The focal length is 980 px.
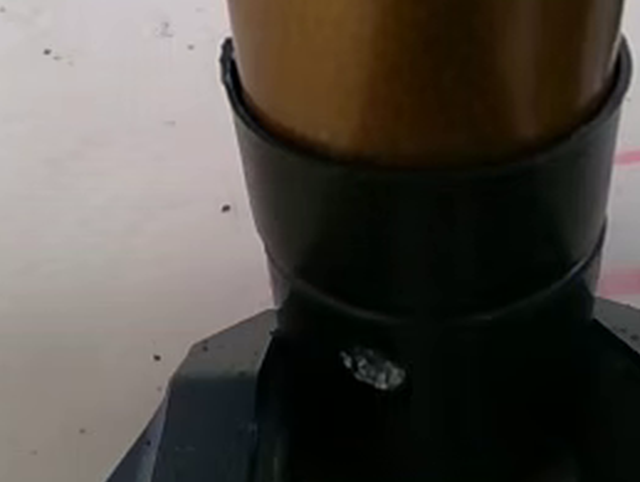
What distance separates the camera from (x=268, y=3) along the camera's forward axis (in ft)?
0.203

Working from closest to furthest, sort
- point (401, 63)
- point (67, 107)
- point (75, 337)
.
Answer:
point (401, 63) → point (75, 337) → point (67, 107)

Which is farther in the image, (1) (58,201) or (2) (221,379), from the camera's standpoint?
(1) (58,201)

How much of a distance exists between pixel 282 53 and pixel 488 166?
15 mm

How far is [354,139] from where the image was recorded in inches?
2.52

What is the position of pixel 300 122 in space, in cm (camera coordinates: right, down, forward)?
(-0.1, -0.8, 6.5)

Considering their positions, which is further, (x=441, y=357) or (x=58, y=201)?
(x=58, y=201)

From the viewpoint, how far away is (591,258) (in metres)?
0.077

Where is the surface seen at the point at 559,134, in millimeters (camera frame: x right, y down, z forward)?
(16, -7, 66)

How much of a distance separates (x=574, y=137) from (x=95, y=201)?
0.085 m

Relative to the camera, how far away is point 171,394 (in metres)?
0.076

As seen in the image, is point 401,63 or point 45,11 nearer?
point 401,63

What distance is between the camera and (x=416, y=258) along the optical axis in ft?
0.225

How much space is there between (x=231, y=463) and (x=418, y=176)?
2.4 centimetres

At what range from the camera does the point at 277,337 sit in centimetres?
8.5

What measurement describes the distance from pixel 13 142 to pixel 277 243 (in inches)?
3.30

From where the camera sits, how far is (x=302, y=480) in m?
0.099

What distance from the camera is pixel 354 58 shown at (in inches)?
2.39

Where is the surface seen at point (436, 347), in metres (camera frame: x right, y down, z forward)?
(0.009, 0.008, 0.074)

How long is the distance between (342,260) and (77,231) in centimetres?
7.0

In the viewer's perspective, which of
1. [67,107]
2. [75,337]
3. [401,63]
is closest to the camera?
[401,63]

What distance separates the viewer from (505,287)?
0.233 ft
